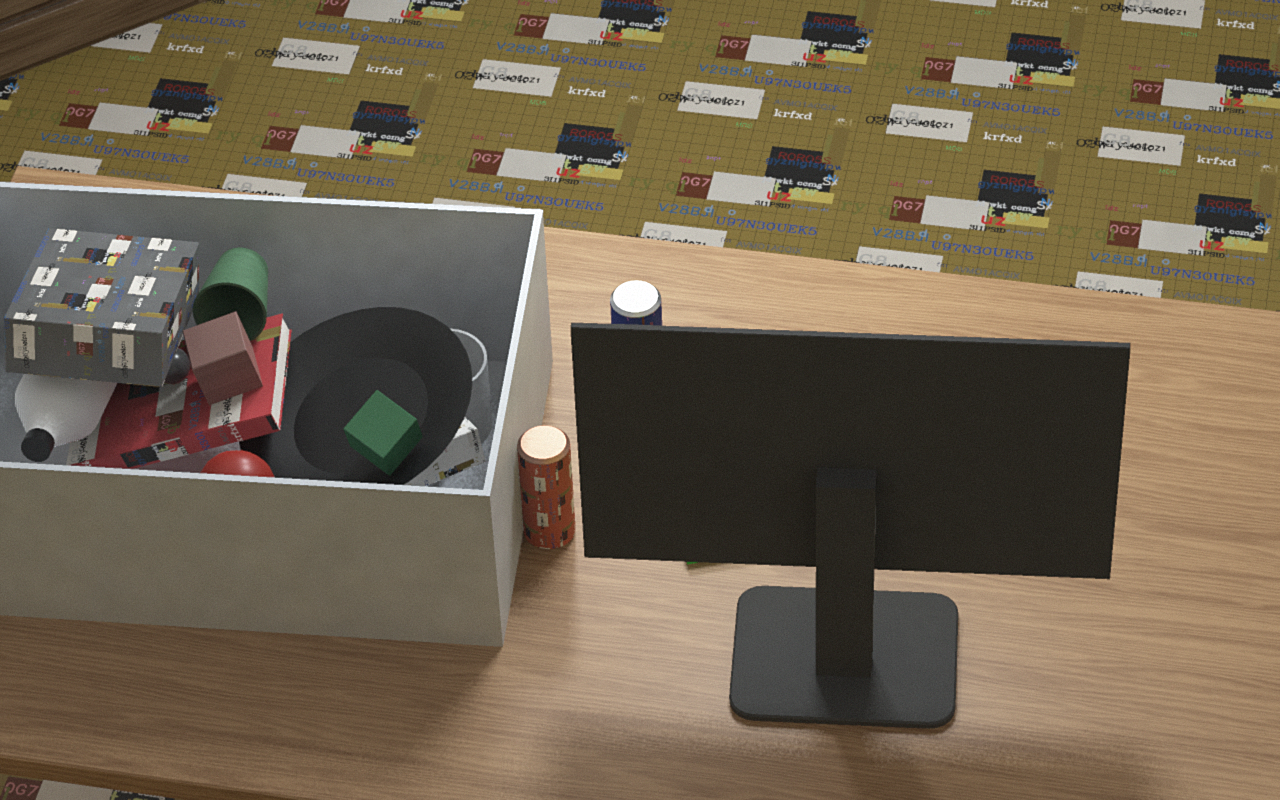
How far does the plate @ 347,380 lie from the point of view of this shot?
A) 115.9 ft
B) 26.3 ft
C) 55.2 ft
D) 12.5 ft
D

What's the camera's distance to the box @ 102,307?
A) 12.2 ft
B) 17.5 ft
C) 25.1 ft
A

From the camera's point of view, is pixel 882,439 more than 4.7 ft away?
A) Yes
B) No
A

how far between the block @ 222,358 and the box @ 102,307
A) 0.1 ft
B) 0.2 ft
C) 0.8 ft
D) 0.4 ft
D

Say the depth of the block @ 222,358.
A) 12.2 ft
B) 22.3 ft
A

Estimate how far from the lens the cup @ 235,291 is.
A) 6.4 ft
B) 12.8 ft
B

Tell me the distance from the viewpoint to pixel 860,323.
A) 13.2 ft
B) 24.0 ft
A

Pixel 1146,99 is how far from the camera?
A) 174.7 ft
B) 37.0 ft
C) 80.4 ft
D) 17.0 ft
D

